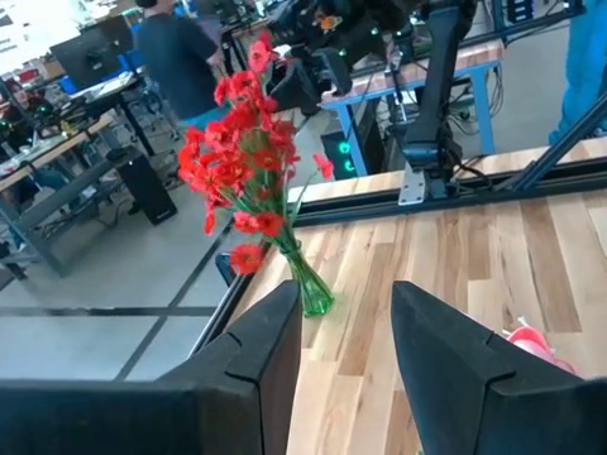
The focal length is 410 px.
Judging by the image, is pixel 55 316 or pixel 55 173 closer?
pixel 55 316

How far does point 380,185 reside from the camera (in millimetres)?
951

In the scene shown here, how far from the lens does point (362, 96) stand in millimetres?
1852

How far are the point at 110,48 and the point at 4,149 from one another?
162.4 centimetres

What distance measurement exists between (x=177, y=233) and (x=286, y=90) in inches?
120.40

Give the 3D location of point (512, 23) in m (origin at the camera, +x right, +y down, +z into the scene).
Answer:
(0.877, -0.856, 1.686)

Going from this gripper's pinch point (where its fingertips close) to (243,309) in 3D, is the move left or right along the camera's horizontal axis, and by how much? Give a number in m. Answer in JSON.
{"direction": "left", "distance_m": 0.125}

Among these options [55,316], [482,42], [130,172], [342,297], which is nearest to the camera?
[342,297]

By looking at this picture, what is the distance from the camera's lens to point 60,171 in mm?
3585

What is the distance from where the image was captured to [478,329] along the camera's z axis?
0.076 m

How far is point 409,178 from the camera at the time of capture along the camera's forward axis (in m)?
0.899

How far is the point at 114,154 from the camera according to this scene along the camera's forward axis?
366.5cm

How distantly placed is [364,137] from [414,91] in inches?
20.02

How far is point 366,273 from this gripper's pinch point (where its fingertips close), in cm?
63.0

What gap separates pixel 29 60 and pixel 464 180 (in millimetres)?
4855

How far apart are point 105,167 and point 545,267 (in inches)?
150.61

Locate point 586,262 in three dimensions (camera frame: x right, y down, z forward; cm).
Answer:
(40.9, 5.0, 57.6)

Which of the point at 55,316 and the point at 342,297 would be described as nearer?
the point at 342,297

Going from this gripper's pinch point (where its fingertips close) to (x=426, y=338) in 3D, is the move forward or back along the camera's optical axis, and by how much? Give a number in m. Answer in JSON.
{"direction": "back", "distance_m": 0.029}

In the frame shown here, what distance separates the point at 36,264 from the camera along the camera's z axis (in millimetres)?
3860

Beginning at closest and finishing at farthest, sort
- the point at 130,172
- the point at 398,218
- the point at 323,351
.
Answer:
the point at 323,351, the point at 398,218, the point at 130,172

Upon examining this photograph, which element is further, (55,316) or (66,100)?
(66,100)

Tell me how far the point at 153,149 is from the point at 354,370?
4845 mm

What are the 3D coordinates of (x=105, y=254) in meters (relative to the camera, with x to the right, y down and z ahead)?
(-1.690, 0.233, 3.529)

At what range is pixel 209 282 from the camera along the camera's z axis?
103.26 inches

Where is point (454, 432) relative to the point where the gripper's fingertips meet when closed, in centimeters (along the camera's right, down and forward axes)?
(1.3, 1.6, -3.9)

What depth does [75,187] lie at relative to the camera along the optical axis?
11.630ft
